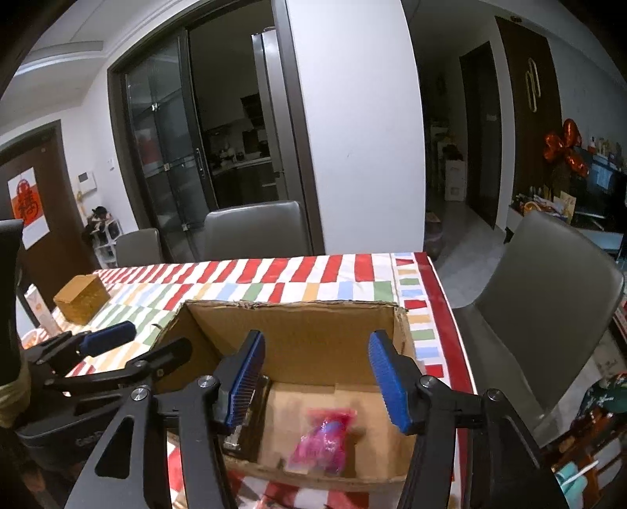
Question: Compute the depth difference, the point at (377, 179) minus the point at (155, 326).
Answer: 73.1 centimetres

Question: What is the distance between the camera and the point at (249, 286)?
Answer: 52.7 centimetres

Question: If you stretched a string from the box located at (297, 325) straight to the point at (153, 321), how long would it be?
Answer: 43.0 centimetres

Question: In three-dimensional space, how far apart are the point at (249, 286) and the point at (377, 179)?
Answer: 94.6 centimetres

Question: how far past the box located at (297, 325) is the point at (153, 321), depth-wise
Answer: 22.7 centimetres

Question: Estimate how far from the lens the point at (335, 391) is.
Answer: 27.4 centimetres

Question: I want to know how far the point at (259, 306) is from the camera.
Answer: 22.8 centimetres

